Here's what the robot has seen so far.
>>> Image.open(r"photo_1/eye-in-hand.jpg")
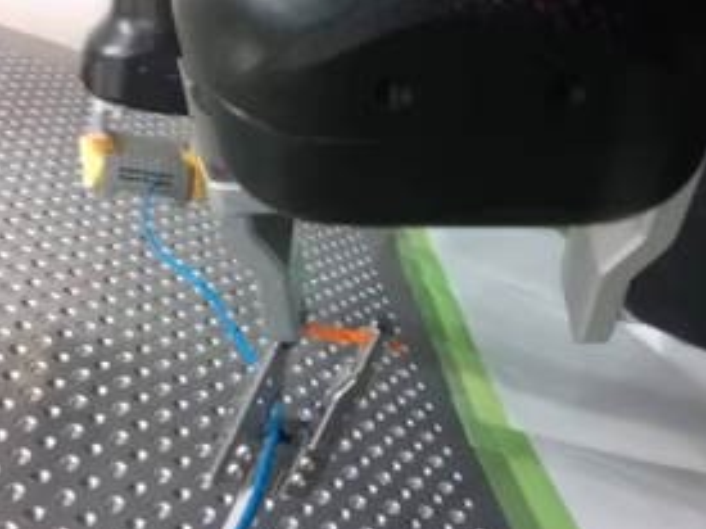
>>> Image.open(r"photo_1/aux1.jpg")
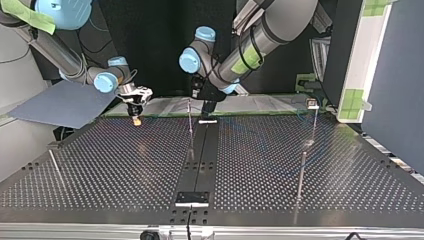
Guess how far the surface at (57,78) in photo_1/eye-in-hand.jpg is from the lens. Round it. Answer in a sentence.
The camera is separated from the surface at (57,78) in photo_1/eye-in-hand.jpg by 27 in.
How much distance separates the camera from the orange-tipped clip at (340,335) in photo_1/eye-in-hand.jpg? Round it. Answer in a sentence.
From the lens, the orange-tipped clip at (340,335) in photo_1/eye-in-hand.jpg is about 8 in away.
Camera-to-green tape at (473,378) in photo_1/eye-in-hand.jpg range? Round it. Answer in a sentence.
The green tape at (473,378) in photo_1/eye-in-hand.jpg sits 22 in from the camera.
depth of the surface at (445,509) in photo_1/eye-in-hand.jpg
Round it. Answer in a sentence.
The camera is separated from the surface at (445,509) in photo_1/eye-in-hand.jpg by 16 in.
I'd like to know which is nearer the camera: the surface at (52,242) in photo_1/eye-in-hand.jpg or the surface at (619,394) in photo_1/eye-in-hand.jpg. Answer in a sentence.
Between the surface at (52,242) in photo_1/eye-in-hand.jpg and the surface at (619,394) in photo_1/eye-in-hand.jpg, the one more in the foreground is the surface at (52,242) in photo_1/eye-in-hand.jpg.
